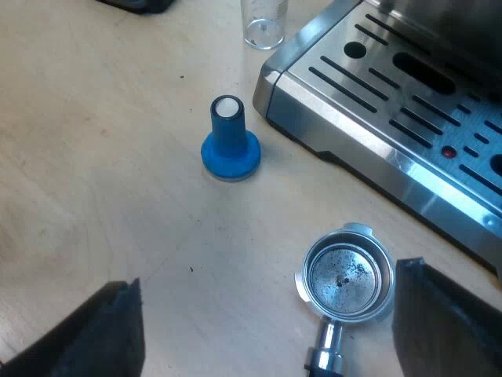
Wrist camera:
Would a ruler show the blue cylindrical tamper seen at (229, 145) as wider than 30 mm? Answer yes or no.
yes

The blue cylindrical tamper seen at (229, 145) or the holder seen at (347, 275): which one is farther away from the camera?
blue cylindrical tamper

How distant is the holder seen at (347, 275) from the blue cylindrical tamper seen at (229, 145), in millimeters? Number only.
138

